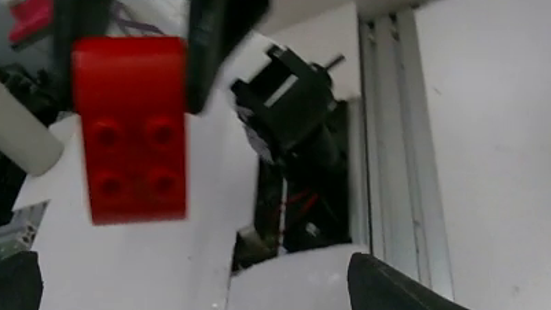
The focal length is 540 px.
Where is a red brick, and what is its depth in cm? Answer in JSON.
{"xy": [129, 128], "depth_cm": 16.1}
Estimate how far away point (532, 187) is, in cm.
45.2
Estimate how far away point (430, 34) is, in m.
0.637
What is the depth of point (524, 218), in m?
0.439
